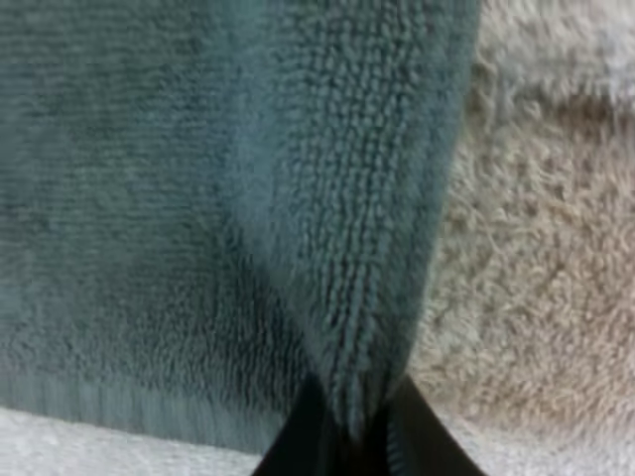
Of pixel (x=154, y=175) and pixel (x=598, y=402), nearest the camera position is pixel (x=154, y=175).
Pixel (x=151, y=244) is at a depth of 138 mm.
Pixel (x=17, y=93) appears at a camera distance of 129 mm.
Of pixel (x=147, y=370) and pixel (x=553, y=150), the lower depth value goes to pixel (x=553, y=150).
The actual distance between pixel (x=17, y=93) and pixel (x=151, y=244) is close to 42 mm.
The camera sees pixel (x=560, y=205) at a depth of 133 mm.
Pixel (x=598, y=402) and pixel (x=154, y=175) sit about 121 mm from each other.
